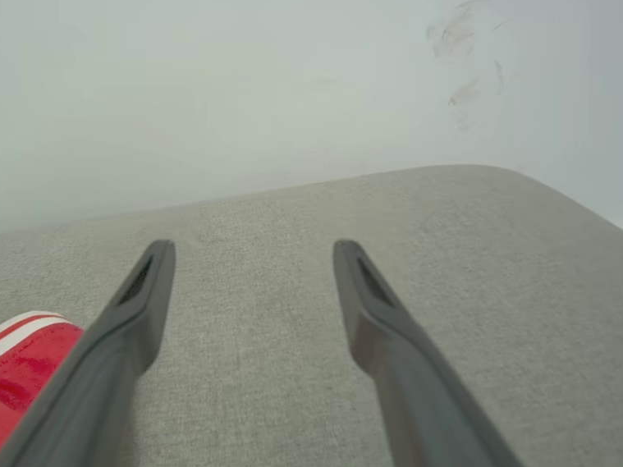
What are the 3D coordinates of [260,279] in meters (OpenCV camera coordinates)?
(-0.037, 0.033, 0.285)

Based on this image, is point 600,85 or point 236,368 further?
point 600,85

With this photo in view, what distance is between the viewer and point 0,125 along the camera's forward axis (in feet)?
1.541

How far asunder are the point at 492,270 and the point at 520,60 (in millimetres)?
446

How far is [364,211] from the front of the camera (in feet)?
1.216

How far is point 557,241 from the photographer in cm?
32.5

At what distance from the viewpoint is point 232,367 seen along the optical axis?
220 mm

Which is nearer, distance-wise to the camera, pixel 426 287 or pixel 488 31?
pixel 426 287

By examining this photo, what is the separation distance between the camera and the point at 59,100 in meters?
0.474

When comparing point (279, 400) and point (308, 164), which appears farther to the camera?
point (308, 164)

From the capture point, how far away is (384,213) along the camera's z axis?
364mm

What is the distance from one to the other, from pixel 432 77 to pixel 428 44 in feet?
0.148

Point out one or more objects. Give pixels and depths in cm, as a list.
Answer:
- pale wall [136,61]: 47.7 cm

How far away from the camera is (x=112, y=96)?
48.9 centimetres

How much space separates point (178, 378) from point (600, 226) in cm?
33.6

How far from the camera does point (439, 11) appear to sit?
1.779 feet

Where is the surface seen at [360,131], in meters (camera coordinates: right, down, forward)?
(0.070, -0.149, 0.599)

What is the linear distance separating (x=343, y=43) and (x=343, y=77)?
0.043 metres
